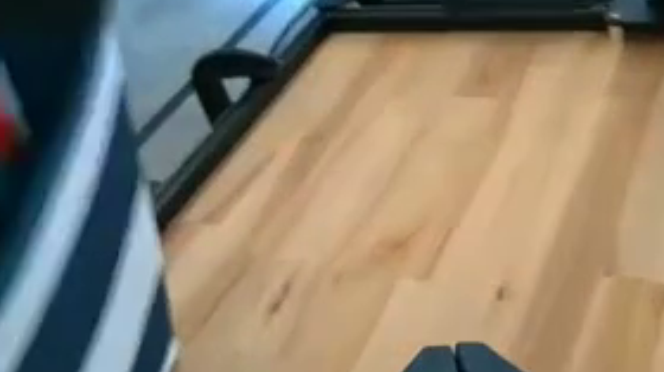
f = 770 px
I need to know which is nearer the camera, the point at (62,309) or the point at (299,337).
A) the point at (62,309)
B) the point at (299,337)
Answer: A
How far is the point at (209,46) from me, looking through this camera?
A) 75.9 inches
B) 119.6 inches
C) 188.5 inches
D) 297.0 inches
Answer: B
What is the Euclidean distance between the point at (601,29) and the point at (392,212)?
A) 11.3 inches
B) 3.3 inches
C) 6.1 inches
Answer: A
